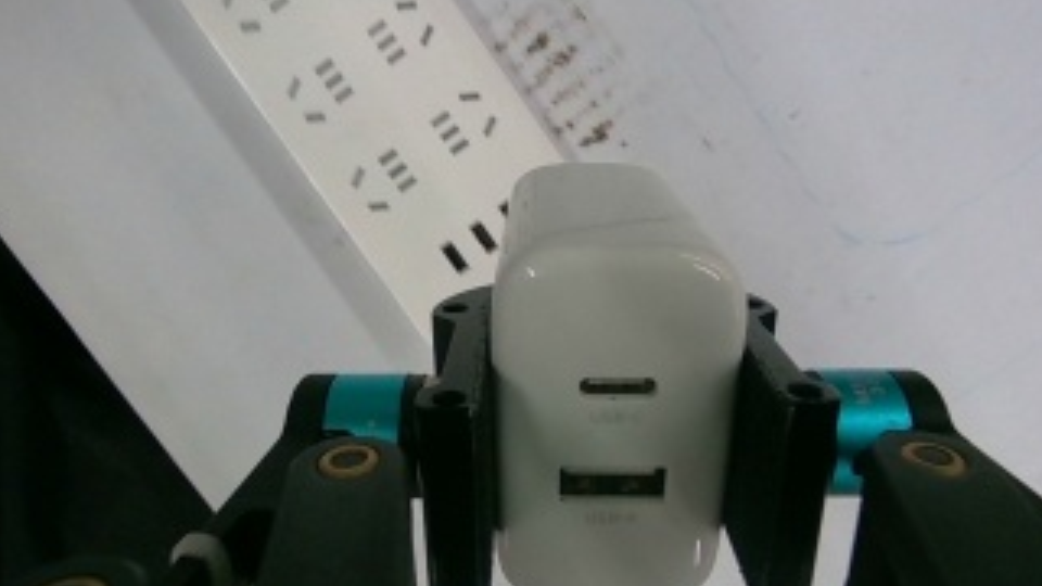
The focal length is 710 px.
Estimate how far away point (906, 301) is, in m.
0.311
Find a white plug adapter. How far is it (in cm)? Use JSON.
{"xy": [617, 297], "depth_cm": 8.1}
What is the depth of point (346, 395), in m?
0.083
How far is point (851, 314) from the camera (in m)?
0.312
